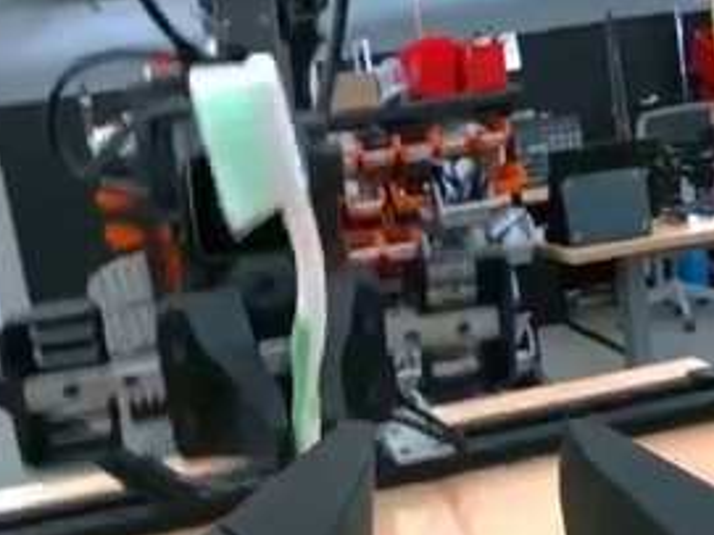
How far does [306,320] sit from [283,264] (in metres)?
0.071

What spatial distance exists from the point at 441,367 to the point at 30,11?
528.1 centimetres

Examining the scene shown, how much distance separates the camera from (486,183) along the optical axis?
7.608 feet

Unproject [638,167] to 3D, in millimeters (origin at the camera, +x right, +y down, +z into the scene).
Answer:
(775, -272, 2329)

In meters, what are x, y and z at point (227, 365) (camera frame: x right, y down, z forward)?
(-0.040, 0.031, 0.265)

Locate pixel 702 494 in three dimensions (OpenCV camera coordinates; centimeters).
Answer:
(3.3, 2.2, 8.0)

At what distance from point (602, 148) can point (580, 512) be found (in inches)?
92.00

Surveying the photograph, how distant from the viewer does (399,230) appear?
2316mm

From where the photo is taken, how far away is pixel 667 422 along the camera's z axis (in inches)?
27.62

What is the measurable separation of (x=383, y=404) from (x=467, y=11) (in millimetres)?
5057

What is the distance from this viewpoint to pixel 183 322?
283 millimetres

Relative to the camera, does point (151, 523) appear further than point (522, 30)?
No

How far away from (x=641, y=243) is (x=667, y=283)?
7.279 ft

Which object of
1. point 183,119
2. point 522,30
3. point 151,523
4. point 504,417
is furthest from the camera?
point 522,30

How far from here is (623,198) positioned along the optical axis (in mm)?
2319

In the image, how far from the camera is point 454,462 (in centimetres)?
68.5

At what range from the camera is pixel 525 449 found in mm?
691

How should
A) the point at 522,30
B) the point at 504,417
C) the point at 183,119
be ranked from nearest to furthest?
the point at 183,119 → the point at 504,417 → the point at 522,30

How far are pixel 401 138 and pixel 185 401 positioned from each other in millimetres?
2061

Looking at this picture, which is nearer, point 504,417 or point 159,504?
point 159,504

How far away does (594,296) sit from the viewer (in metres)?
4.545

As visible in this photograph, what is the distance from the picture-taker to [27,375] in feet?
0.982

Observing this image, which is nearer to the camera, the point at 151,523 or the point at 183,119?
the point at 183,119
